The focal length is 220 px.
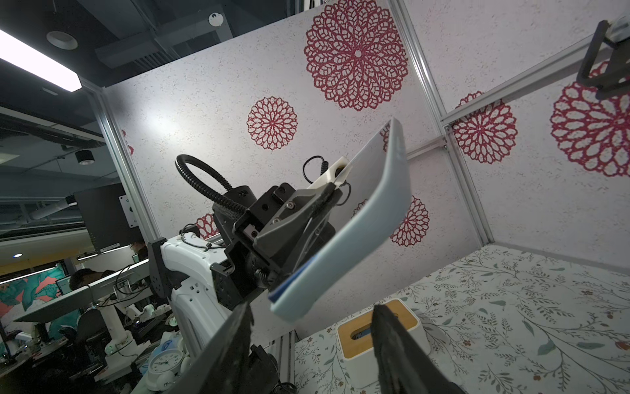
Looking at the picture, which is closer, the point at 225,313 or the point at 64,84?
the point at 225,313

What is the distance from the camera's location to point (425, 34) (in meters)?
0.74

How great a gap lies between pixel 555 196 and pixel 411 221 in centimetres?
36.2

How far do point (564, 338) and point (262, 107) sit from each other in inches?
34.21

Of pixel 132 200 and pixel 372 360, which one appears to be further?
pixel 132 200

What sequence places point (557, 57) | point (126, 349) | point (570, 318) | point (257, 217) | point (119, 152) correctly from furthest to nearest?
point (126, 349) → point (119, 152) → point (557, 57) → point (570, 318) → point (257, 217)

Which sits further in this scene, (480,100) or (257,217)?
(480,100)

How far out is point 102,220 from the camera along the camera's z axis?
74.8 cm

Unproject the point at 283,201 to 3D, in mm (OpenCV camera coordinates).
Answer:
(-29, 8, 217)

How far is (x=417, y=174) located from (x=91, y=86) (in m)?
1.10

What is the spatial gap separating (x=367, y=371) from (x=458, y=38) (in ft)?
2.74

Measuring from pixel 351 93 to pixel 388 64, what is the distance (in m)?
0.17

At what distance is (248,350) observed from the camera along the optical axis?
0.09m

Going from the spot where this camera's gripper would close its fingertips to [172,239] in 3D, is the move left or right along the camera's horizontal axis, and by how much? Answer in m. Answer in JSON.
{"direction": "left", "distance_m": 0.280}

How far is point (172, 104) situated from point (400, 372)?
0.88 m

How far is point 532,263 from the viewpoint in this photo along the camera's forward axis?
570 millimetres

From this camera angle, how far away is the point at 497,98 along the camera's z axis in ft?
1.87

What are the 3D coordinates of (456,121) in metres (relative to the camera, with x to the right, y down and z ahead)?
(0.492, -0.226, 0.749)

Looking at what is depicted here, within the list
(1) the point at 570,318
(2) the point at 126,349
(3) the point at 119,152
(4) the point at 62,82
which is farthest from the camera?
(2) the point at 126,349

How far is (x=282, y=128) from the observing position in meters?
0.76

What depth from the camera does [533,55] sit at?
0.49 meters

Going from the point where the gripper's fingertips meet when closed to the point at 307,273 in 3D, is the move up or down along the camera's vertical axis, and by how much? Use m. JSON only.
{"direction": "up", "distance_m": 0.026}

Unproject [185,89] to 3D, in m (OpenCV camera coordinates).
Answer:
(-0.421, -0.322, 0.731)

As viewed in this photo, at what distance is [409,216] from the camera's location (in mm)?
794

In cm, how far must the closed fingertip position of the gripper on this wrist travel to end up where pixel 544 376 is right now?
47.8

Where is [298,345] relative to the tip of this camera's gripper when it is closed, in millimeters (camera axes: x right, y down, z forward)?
(-42, 374, 561)

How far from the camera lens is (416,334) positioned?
449 mm
